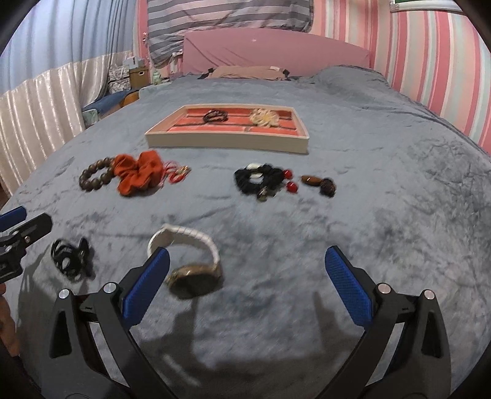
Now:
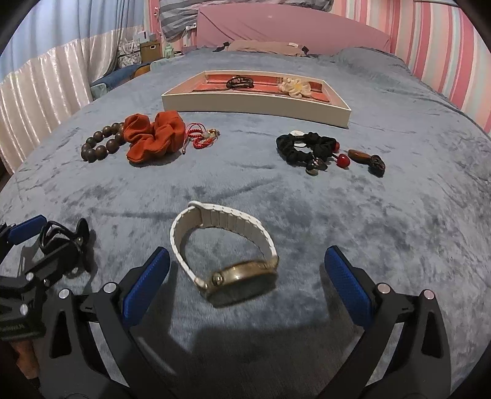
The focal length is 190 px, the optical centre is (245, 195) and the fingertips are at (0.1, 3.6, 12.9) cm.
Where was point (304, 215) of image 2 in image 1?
[248, 235]
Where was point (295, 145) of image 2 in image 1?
[252, 176]
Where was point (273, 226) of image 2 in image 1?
[223, 243]
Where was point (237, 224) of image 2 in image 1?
[195, 241]
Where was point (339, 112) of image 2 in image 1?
[298, 141]
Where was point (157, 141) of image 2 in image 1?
[140, 178]
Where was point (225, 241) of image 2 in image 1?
[188, 254]
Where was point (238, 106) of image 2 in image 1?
[209, 142]
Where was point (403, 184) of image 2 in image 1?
[355, 201]
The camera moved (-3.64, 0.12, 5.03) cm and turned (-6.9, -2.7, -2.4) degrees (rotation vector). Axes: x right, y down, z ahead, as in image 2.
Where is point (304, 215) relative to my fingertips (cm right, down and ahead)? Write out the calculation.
Same point in image 1: (248, 235)
Lens distortion: small
Corrected for the turn = (248, 235) rotated by (6.9, 2.7, 2.4) degrees = (256, 212)
Disparity in x = 256 - 304 = -48 px
Pixels from centre = 256 - 245 = 11 px
Depth = (focal length * move right - pixels from centre * move ahead) / disparity = (190 * (-3.64) - 11 * 5.03) / (-48) = (-691.6 - 55.33) / (-48) = -746.93 / (-48) = 15.6 cm
Right of the camera ~ 5.0 cm
Down from the camera ~ 1.7 cm
Offset = (right, down, depth) - fingertips = (5.0, 1.7, 15.6) - (0.1, 3.6, 12.9) = (4.9, -1.9, 2.7) cm
Between the fingers? no
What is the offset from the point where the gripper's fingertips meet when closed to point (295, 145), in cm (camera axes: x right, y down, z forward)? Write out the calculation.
Same point in image 1: (252, 176)
Lens distortion: too large to triangulate
Depth ~ 21.9 cm
Right of the camera ~ 6.1 cm
Down from the camera ~ -6.0 cm
Offset = (right, down, depth) - fingertips = (6.1, -6.0, 21.9) - (0.1, 3.6, 12.9) = (6.0, -9.6, 9.0) cm
Between the fingers? no
